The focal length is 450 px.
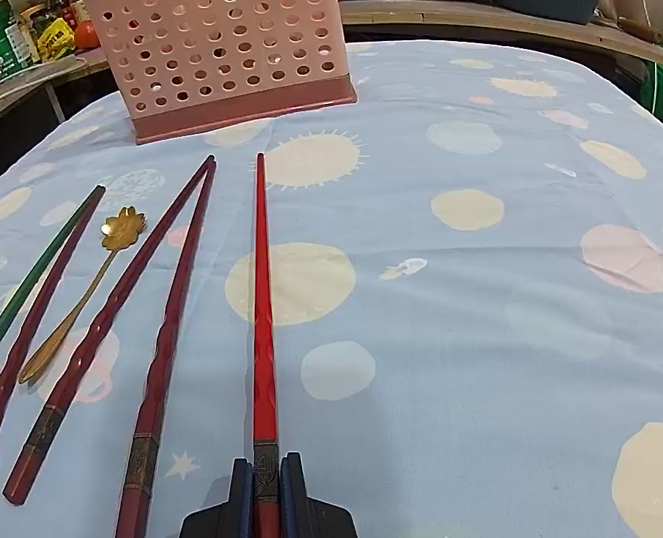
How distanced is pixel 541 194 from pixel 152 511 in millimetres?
221

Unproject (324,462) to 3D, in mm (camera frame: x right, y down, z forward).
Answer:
(-1, 54, 120)

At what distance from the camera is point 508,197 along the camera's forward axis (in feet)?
0.702

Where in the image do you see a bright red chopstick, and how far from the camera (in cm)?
(264,325), 16.1 cm

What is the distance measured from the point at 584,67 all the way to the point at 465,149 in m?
0.378

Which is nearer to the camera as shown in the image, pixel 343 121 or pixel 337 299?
pixel 337 299

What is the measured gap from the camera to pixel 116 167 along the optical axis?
12.35 inches

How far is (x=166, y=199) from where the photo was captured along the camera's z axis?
0.256 m

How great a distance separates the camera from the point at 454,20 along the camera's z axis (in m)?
0.574

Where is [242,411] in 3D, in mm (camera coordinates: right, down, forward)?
(-28, 45, 136)

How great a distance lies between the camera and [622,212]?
0.201 metres

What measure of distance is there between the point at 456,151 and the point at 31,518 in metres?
0.271

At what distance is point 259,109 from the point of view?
0.338 meters

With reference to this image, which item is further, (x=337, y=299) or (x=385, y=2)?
(x=385, y=2)

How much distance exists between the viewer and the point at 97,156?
1.132 ft

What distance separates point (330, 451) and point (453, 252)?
0.101 m

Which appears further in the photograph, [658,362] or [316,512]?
[658,362]

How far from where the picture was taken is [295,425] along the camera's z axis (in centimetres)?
13.1
